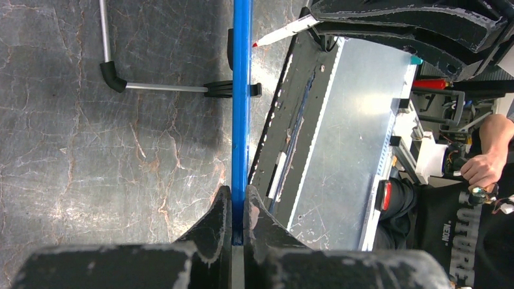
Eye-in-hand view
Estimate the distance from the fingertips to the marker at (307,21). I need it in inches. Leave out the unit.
6.4
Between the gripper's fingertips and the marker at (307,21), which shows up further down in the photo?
the gripper's fingertips
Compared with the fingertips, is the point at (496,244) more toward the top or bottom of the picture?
bottom
